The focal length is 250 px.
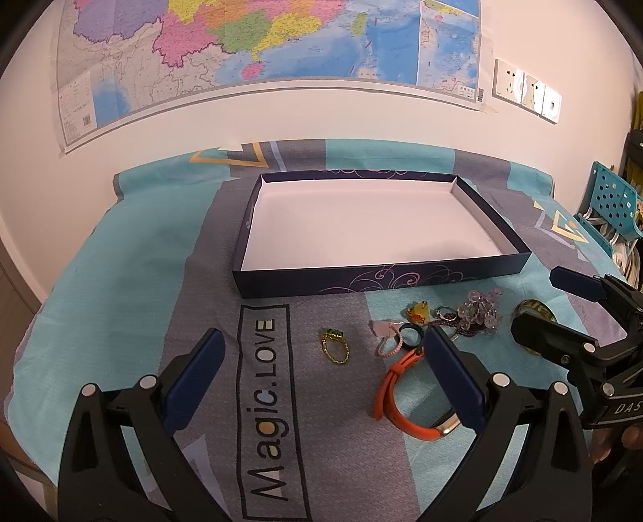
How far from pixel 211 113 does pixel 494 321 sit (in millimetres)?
483

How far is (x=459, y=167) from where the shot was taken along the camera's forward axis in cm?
41.7

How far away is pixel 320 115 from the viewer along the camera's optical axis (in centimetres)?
36.8

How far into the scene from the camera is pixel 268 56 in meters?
0.29

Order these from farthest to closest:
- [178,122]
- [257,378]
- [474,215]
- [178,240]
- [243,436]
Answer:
[178,122] → [474,215] → [178,240] → [257,378] → [243,436]

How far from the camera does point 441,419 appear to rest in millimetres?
123

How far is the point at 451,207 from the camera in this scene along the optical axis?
0.32m

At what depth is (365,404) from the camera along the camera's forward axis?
136 mm

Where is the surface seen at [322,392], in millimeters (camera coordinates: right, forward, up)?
(-1, 143, -86)

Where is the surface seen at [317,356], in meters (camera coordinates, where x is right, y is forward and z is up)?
(-0.004, 0.163, -0.068)

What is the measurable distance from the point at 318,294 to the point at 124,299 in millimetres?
198

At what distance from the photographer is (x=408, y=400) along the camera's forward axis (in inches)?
5.36

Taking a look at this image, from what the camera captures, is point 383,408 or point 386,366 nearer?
point 383,408

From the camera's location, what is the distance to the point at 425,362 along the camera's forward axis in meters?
0.16

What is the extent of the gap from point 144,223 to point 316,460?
0.35 meters

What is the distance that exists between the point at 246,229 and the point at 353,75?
1.032ft

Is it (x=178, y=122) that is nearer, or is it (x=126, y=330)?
(x=126, y=330)
